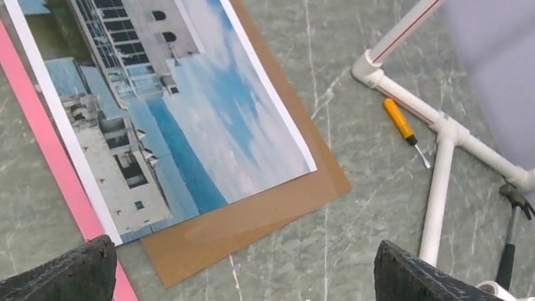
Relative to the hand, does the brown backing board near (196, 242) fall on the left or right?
Left

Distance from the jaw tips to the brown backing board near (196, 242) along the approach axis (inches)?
Approx. 7.4 inches

